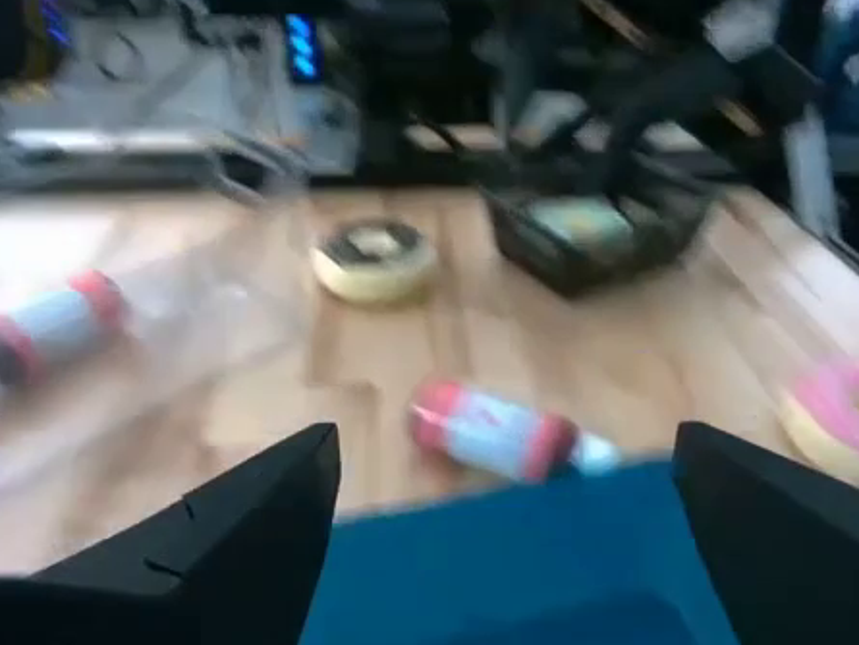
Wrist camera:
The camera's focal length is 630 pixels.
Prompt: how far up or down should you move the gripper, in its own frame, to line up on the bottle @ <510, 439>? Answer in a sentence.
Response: The gripper should go 0.084 meters down.

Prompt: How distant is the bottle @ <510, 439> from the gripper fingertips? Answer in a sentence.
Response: The bottle @ <510, 439> is 0.175 meters away.

